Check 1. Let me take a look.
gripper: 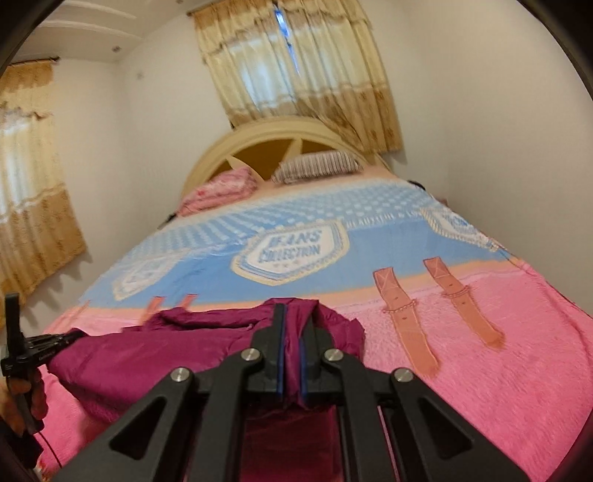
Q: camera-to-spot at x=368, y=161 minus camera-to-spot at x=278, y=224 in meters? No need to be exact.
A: about 0.8 metres
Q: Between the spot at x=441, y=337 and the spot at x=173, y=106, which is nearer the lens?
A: the spot at x=441, y=337
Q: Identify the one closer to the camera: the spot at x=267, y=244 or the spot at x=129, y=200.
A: the spot at x=267, y=244
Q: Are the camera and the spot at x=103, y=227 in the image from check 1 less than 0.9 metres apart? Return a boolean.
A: false
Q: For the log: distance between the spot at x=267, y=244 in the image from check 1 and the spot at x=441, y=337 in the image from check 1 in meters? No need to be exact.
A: about 0.5 metres
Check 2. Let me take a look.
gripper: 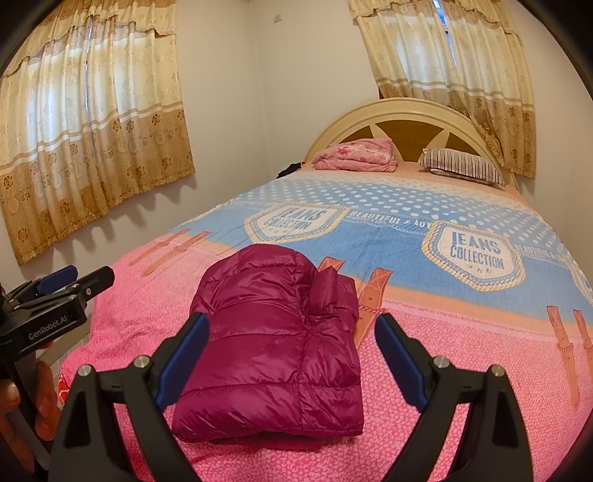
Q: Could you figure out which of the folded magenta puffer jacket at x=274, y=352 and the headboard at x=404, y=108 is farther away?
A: the headboard
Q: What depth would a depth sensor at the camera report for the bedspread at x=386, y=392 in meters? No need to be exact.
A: about 0.2 metres
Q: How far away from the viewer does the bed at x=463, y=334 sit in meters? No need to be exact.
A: about 0.3 metres
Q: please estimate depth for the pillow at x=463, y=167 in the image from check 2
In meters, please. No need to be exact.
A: about 1.0 metres
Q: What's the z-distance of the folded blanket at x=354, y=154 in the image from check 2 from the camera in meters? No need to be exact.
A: about 1.3 metres
